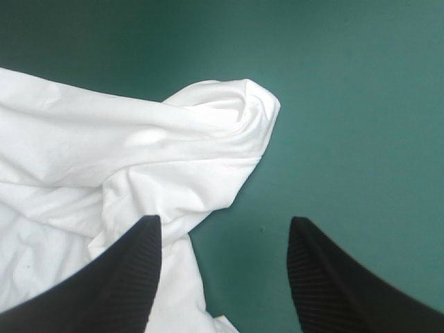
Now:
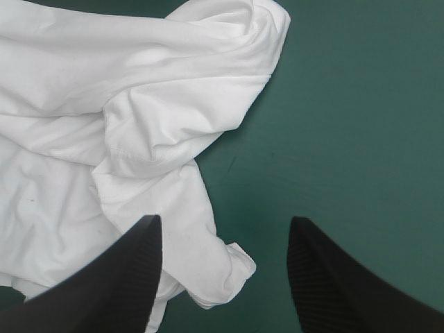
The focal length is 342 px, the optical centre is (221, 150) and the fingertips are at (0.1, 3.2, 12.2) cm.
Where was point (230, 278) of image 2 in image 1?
out of view
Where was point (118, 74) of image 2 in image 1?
[119, 154]
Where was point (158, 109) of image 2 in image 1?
[154, 188]
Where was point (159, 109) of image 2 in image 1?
[155, 188]
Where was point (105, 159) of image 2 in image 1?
[101, 232]
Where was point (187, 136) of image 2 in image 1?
[181, 213]
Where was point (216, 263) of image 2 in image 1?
out of view
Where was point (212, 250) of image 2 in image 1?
[201, 327]
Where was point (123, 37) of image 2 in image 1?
[125, 117]
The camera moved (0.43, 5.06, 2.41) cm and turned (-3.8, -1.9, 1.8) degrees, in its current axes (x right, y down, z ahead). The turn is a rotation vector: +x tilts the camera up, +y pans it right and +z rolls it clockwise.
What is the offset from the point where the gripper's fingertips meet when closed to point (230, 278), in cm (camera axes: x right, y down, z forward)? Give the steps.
In image 1: out of view, so can't triangulate
Depth by eye ≈ 27.6 cm
Right of the camera = (x − centre x) × depth ÷ focal length = (230 − 221) × 27.6 ÷ 342 = 0.7 cm
Down from the camera = (y − centre y) × depth ÷ focal length = (278 − 150) × 27.6 ÷ 342 = 10.3 cm
Offset = (right, down, depth) − fingertips = (0.7, 10.3, 27.6) − (0.1, 3.2, 12.2) = (0.6, 7.1, 15.4) cm
Between the fingers? no
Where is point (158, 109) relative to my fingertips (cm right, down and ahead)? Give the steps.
In image 1: (154, 188)
Lens distortion: small
Corrected for the turn = (154, 188) rotated by (3.8, 1.9, -1.8) degrees = (167, 167)
Parallax in y = 167 − 109 = 58 px
Pixels from centre = 167 − 150 = 17 px
Depth = (focal length × move down − pixels from centre × move ahead) ÷ parallax = (342 × 5.06 − 17 × 2.41) ÷ 58 = (1730.52 − 40.97) ÷ 58 = 1689.55 ÷ 58 = 29.1 cm
Right of the camera = (x − centre x) × depth ÷ focal length = (158 − 221) × 29.1 ÷ 342 = -5.4 cm
Down from the camera = (y − centre y) × depth ÷ focal length = (109 − 150) × 29.1 ÷ 342 = -3.5 cm
Offset = (right, down, depth) − fingertips = (-5.4, -3.5, 29.1) − (0.1, 3.2, 12.2) = (-5.5, -6.7, 16.9) cm
Between the fingers? no
